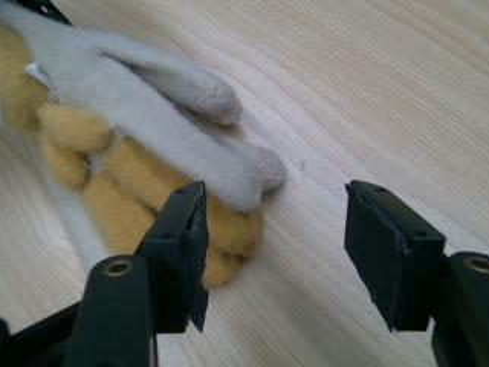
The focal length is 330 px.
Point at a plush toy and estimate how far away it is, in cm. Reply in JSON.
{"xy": [58, 78], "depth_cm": 14.3}
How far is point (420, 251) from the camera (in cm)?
6.8
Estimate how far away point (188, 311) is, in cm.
7.3
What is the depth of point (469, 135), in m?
0.168
